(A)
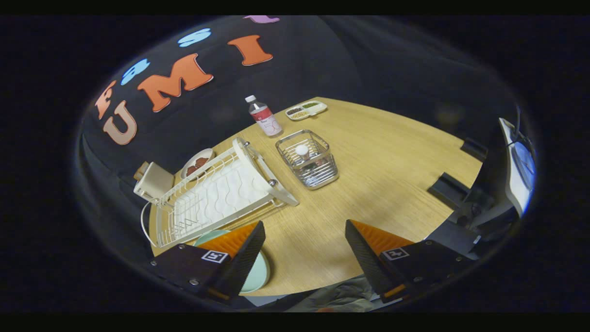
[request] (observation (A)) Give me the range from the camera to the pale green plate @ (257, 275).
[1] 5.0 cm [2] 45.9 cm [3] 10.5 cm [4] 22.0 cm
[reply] [4]
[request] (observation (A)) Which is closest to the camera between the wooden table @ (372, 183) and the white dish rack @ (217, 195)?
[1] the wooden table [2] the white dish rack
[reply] [1]
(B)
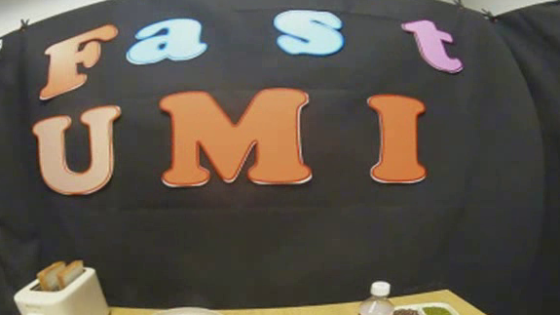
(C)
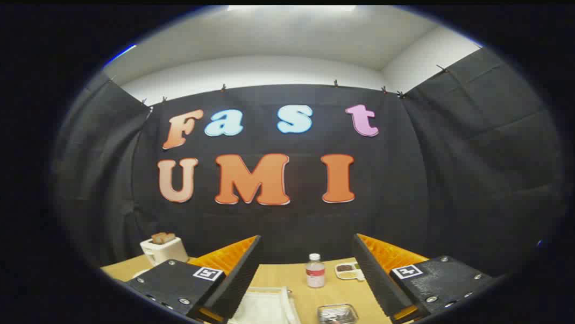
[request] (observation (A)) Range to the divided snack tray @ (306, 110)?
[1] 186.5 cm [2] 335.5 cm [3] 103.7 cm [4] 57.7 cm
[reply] [4]
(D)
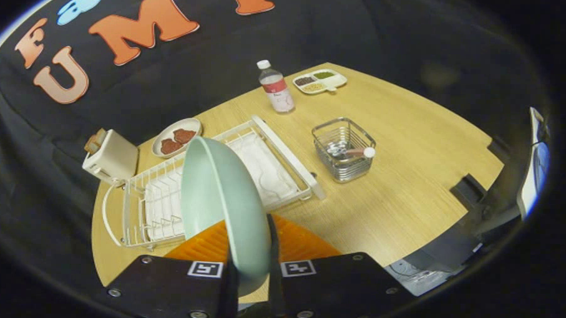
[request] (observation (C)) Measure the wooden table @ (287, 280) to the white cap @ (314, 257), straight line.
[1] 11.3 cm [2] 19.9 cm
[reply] [2]
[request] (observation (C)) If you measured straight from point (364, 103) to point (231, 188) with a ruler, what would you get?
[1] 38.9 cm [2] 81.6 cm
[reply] [2]
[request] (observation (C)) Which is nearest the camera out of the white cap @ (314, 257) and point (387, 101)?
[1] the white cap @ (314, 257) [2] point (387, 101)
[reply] [1]
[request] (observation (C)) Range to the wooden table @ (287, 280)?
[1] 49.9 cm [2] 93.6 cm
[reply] [1]
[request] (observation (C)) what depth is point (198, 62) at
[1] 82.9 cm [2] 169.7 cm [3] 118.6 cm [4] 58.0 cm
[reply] [3]
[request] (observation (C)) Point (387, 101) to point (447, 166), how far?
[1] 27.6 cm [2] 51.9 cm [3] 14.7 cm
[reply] [2]
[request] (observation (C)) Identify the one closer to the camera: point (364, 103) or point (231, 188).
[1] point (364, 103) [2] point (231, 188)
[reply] [2]
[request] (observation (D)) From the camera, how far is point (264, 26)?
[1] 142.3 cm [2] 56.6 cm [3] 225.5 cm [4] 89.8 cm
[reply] [2]
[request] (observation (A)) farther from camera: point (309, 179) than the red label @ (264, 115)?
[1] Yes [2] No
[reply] [2]
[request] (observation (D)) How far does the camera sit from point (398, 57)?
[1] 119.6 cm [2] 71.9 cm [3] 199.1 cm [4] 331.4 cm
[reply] [2]
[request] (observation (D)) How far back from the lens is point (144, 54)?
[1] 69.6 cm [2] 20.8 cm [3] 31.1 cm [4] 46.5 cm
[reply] [4]
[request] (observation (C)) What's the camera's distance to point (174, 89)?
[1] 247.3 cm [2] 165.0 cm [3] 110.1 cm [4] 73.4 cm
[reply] [3]
